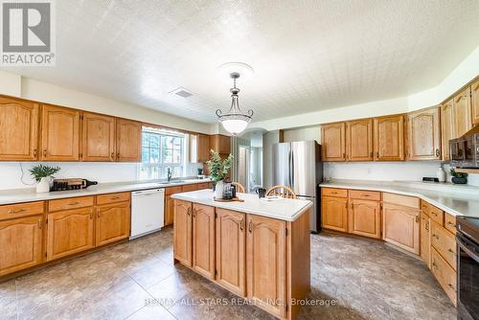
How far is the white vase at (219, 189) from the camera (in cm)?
208.4
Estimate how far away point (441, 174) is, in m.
2.869
